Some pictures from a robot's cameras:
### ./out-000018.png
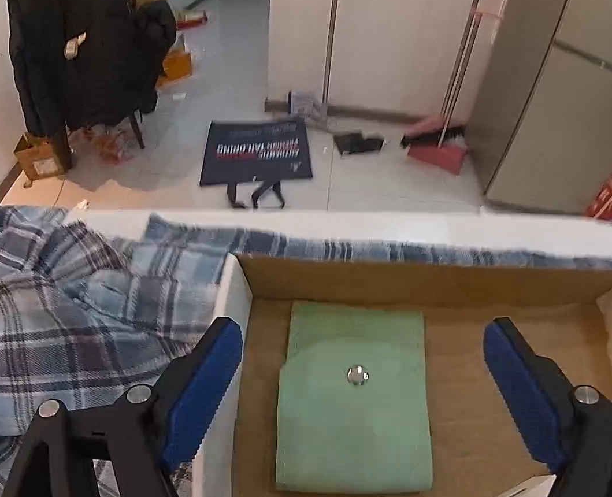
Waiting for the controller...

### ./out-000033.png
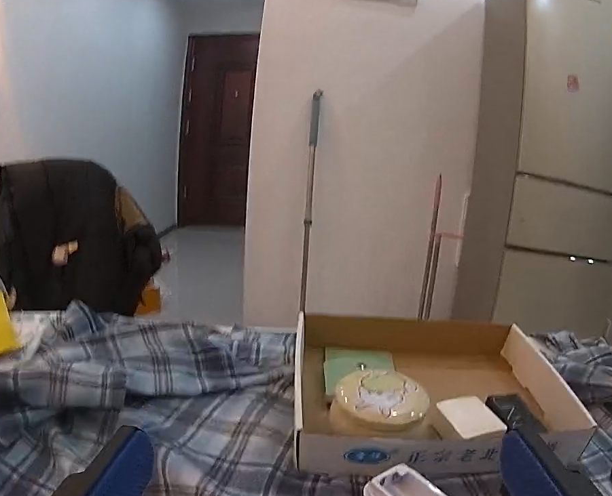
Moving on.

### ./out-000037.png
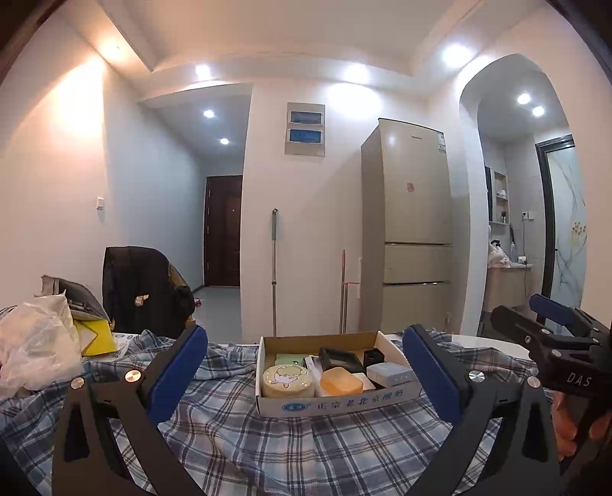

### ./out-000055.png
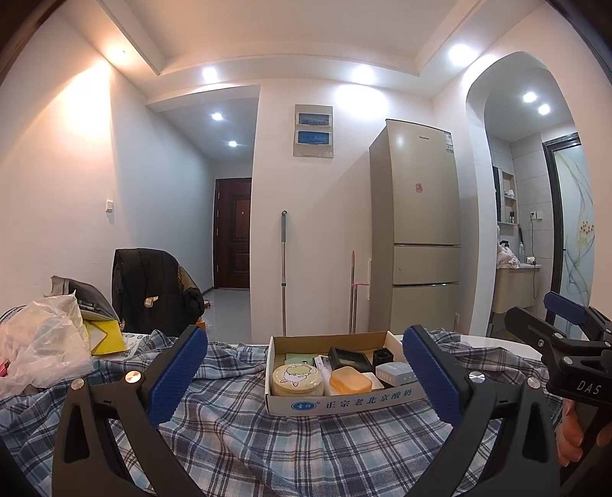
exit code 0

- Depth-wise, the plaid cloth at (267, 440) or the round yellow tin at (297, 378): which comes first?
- the plaid cloth
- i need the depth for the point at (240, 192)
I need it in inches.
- 168.2 in
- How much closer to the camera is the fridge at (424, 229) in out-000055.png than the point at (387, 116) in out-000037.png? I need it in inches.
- 17.9 in
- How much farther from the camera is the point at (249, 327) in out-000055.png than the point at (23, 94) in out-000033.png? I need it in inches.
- 30.6 in
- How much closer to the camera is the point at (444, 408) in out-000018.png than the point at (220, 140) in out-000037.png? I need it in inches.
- 117.0 in
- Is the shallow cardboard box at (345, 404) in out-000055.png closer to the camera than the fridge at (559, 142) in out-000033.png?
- yes
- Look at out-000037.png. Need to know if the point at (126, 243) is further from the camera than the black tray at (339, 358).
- yes
